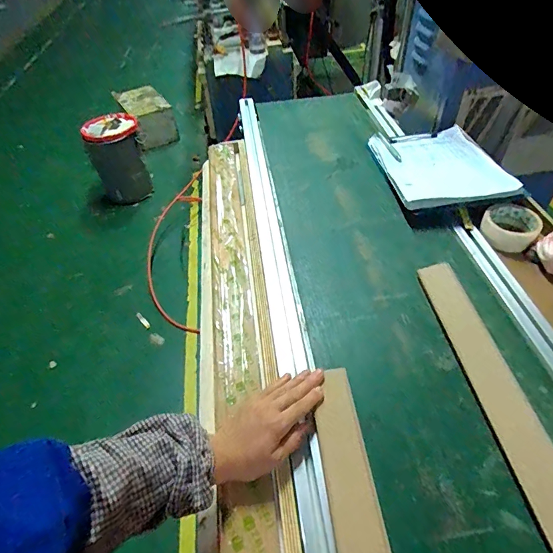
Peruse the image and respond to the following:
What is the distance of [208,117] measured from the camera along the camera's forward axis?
2.547 m

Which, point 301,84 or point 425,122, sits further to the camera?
point 301,84

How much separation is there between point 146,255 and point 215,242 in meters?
1.525

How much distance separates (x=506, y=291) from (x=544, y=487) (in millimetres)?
292

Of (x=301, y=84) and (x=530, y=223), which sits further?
(x=301, y=84)

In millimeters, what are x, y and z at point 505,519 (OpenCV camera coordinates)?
(237, 251, 406)

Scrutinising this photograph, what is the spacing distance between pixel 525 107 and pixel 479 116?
144 millimetres

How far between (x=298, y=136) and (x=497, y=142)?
61.6 cm

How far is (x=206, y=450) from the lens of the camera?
16.06 inches

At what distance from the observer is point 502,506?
41.4 centimetres

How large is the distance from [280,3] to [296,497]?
2370 mm

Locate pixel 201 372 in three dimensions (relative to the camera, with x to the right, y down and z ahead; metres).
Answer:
(-0.112, 0.143, 0.579)

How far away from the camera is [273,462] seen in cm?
43.8

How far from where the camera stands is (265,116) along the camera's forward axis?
111.5cm

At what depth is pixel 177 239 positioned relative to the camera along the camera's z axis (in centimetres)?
231.1

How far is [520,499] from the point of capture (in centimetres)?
41.5

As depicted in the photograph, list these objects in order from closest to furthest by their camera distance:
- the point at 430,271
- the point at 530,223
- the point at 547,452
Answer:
1. the point at 547,452
2. the point at 430,271
3. the point at 530,223

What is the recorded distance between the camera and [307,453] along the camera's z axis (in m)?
0.462

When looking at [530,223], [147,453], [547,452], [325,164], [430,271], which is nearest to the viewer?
[147,453]

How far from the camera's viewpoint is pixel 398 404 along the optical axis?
0.505 meters

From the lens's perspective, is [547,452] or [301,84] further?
[301,84]

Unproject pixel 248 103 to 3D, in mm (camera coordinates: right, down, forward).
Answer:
(-84, -521, 1147)

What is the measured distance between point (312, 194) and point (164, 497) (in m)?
0.634
